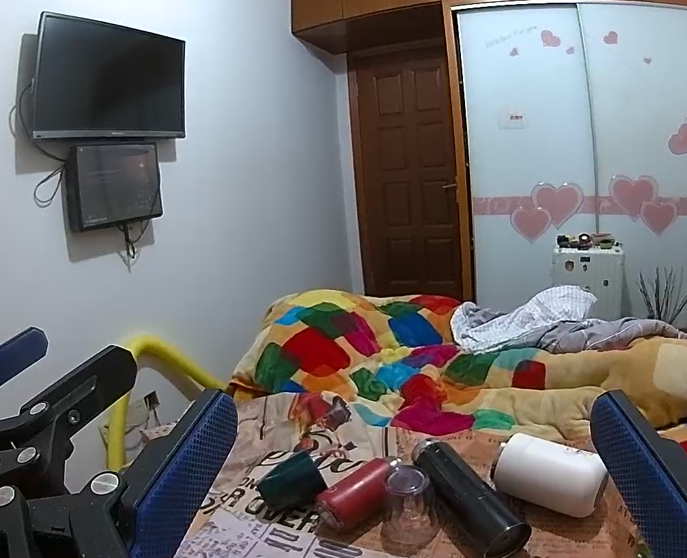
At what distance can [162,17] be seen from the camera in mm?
1475

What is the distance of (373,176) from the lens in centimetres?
310.9

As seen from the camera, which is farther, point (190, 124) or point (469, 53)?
point (469, 53)

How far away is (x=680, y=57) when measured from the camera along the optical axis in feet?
4.898

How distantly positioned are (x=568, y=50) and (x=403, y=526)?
7.652ft

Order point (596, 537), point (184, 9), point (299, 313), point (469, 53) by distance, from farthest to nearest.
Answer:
point (469, 53) → point (184, 9) → point (299, 313) → point (596, 537)

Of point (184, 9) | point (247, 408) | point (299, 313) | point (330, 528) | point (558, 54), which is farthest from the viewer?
point (558, 54)

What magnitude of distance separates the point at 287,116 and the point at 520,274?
1682mm

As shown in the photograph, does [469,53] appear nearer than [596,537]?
No

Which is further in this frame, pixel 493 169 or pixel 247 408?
pixel 493 169

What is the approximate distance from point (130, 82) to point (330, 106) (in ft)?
6.201

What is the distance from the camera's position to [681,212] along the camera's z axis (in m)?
1.699

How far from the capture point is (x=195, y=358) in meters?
1.793

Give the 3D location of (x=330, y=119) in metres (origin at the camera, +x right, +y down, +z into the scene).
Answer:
(-0.119, -1.173, 2.985)

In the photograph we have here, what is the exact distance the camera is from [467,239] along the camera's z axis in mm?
2272

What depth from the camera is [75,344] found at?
4.068 feet

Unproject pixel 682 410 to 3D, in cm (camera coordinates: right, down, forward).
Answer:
(64.1, 26.3, 59.0)

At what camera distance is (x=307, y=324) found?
1151 mm

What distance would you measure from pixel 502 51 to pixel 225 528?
2.400 meters

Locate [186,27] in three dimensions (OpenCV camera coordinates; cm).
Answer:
(-77.5, -114.6, 162.1)

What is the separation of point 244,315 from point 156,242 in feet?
2.203

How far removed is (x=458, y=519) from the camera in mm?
417

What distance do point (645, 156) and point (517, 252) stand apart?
35.95 inches
